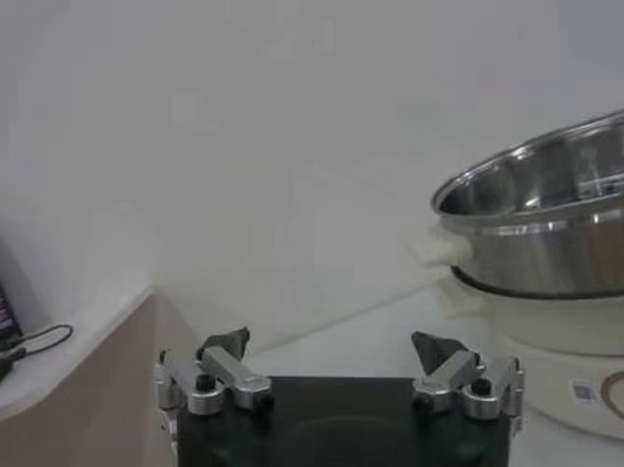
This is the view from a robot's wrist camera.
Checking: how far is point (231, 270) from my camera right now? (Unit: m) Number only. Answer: 0.776
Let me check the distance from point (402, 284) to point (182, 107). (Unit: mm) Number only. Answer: 497
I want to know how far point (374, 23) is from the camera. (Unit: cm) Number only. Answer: 66.0
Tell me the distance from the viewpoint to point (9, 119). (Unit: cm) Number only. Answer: 72.3
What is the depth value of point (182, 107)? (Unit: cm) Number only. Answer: 70.7
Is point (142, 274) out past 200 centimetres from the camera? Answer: No.
